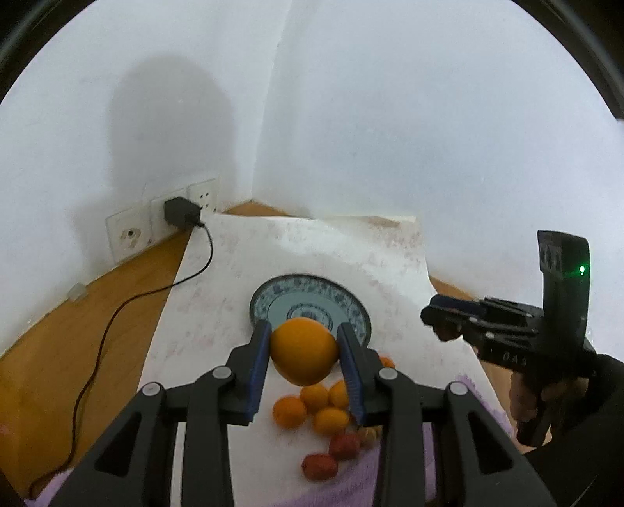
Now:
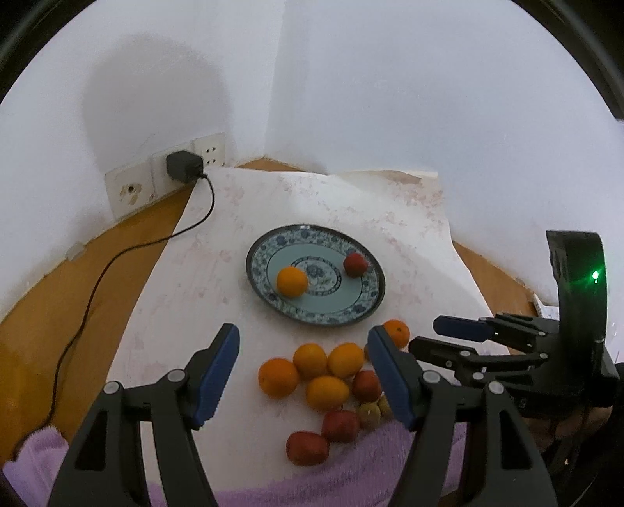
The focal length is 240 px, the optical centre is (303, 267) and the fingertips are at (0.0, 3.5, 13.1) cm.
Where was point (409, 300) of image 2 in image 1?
[392, 337]
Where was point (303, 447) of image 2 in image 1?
[316, 466]
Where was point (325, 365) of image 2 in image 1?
[326, 398]
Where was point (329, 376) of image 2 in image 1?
[331, 407]
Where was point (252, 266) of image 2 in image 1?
[255, 314]
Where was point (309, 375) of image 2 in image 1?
[314, 408]
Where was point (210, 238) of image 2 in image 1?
[211, 286]
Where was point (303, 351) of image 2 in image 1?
[308, 388]
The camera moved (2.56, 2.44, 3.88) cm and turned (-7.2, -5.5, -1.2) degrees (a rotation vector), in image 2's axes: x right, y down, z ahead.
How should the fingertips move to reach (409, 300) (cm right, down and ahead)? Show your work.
Match in image 1: (392, 337)
Lens distortion: small
With the camera's turn undone = (392, 337) rotated by (7.2, 5.5, 1.2) degrees = (415, 309)
Parallax in y = 309 - 300 = 9 px, too small to triangulate
Depth ≈ 30.6 cm
Right of the camera ≈ 14.6 cm
Down from the camera ≈ 4.7 cm
From the fingertips = (right, down, depth) - fingertips = (14.6, 4.7, 30.6) - (0.0, 3.5, 13.1) = (14.6, 1.2, 17.5) cm
Between the fingers? no
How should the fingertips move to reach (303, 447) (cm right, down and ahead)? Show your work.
Match in image 1: (316, 466)
Lens distortion: too large to triangulate
Depth ≈ 13.9 cm
Right of the camera ≈ 0.0 cm
Down from the camera ≈ 13.3 cm
From the fingertips = (right, down, depth) - fingertips = (0.0, 13.3, 13.9) - (0.0, 3.5, 13.1) = (0.0, 9.8, 0.8) cm
Between the fingers? no
